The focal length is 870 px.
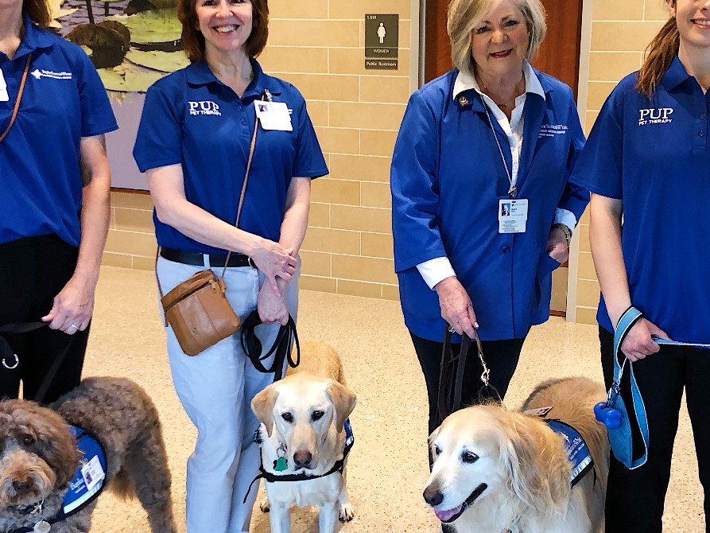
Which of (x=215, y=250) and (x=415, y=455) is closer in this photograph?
(x=215, y=250)

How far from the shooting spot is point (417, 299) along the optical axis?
7.49 feet

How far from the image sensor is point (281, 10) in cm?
570

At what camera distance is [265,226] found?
2.30 metres

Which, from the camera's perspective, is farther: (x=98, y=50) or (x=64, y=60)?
(x=98, y=50)

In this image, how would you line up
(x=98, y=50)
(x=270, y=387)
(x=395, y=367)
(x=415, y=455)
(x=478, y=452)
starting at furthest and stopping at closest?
(x=98, y=50)
(x=395, y=367)
(x=415, y=455)
(x=270, y=387)
(x=478, y=452)

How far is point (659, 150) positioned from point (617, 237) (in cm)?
24

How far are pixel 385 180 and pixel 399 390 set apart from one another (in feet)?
6.44

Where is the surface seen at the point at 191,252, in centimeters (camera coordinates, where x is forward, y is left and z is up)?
(227, 42, 3)

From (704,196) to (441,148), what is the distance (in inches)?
26.1

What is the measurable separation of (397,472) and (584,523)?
1222mm

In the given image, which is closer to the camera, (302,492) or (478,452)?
(478,452)

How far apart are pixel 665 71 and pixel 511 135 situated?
16.6 inches

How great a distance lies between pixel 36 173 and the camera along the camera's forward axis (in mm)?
2055

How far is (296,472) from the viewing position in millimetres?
2152

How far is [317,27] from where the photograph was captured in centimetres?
562

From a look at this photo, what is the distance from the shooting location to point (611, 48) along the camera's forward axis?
4.88m

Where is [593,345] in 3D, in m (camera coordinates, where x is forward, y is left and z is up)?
(4.64, -1.29, -0.43)

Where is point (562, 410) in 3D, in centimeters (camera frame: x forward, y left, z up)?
(224, -54, -38)

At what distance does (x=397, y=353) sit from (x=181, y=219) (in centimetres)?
253

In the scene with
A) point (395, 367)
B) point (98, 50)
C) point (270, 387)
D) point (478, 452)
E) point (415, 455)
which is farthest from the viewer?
point (98, 50)

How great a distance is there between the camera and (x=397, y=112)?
546 cm

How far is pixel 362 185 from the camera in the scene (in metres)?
5.66
